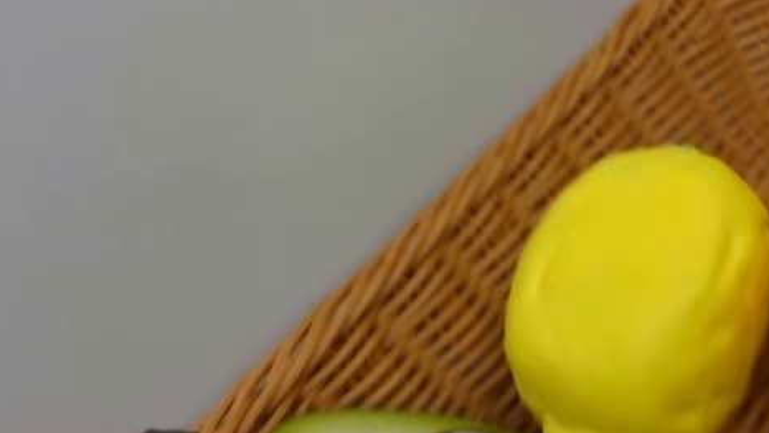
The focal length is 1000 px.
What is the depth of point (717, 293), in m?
0.221
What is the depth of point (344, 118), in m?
0.242
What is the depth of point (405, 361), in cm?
25.9
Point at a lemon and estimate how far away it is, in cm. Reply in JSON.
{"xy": [644, 285], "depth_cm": 22.0}
